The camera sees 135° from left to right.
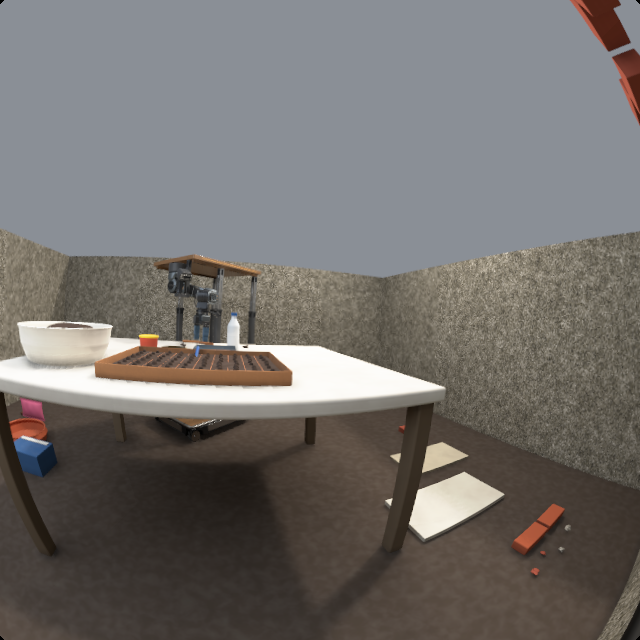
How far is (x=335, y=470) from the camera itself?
5.029ft

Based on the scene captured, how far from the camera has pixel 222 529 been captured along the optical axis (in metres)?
0.892

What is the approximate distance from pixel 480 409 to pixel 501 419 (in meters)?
0.253

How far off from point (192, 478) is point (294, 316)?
94.22 inches

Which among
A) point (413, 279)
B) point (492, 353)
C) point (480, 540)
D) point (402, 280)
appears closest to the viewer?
point (480, 540)

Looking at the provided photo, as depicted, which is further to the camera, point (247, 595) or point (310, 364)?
point (310, 364)

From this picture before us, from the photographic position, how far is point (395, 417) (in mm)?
2545

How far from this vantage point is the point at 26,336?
500 millimetres

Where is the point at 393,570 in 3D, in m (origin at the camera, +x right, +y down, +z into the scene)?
(0.283, 0.964, 0.698)

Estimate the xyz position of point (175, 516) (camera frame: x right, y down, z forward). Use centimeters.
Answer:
(-67.2, 91.4, 90.0)

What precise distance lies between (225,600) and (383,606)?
52.8cm

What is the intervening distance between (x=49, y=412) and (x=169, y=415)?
232.9 cm

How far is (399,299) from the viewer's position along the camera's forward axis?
134.42 inches

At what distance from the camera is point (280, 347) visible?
1778mm

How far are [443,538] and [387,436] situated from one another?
1235 millimetres

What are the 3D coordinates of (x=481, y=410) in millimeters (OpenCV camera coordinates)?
(1456, 816, 2051)

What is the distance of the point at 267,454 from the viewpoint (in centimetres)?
169.0

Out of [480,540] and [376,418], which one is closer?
[480,540]

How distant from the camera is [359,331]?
3715mm

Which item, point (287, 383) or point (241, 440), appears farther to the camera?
point (241, 440)

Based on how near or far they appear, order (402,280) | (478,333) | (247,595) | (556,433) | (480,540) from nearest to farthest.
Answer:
(247,595) < (480,540) < (556,433) < (478,333) < (402,280)

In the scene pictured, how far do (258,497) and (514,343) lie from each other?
6.984 feet

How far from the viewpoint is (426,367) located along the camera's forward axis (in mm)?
2844
